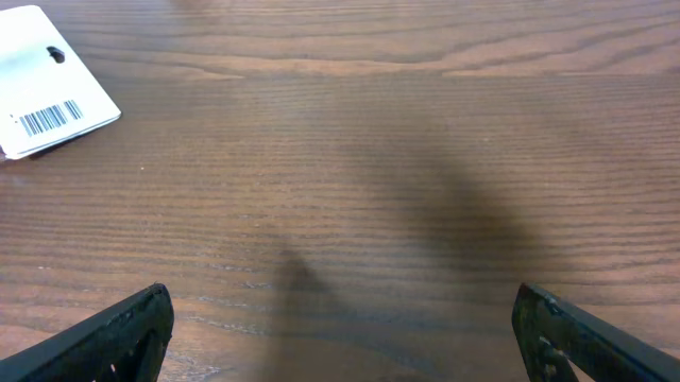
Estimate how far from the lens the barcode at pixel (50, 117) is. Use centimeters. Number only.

22.3

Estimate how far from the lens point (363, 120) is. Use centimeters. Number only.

21.6

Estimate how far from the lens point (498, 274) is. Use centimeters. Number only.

16.0

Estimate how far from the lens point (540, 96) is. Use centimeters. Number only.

22.0

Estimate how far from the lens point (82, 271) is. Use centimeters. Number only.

17.1

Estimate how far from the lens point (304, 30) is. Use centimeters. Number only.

27.0

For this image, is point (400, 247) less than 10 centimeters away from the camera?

no

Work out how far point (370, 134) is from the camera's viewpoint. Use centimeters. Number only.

20.9

